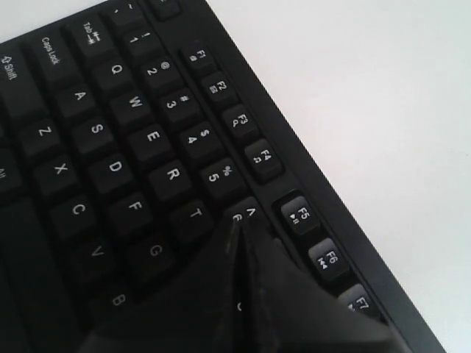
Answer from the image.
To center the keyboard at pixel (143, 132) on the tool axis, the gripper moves 1.6 inches to the left and 1.2 inches up.
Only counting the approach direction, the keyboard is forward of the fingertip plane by 1.9 inches.
